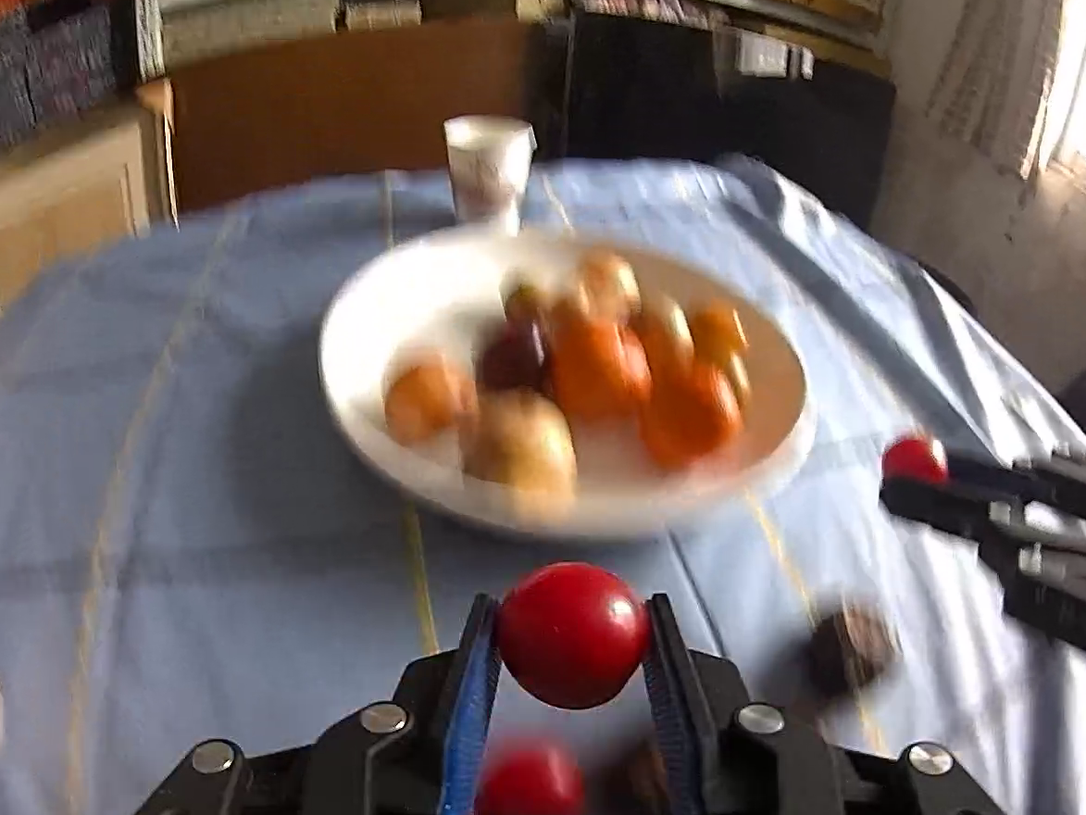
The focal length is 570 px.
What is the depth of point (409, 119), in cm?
100.9
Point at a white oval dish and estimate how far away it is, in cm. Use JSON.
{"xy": [430, 290], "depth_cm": 32.8}
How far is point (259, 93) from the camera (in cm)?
84.7
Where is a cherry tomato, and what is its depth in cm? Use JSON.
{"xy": [569, 629], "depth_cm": 10.1}
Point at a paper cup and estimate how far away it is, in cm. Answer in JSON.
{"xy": [487, 148], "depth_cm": 38.2}
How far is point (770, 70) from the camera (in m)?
1.06
